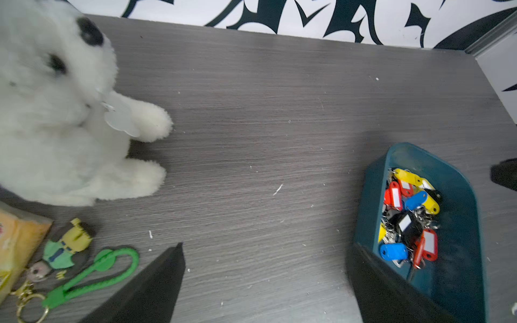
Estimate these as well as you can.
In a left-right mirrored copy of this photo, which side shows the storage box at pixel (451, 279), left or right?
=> left
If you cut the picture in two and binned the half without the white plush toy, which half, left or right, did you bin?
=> right
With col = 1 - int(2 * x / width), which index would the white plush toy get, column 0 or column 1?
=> column 1
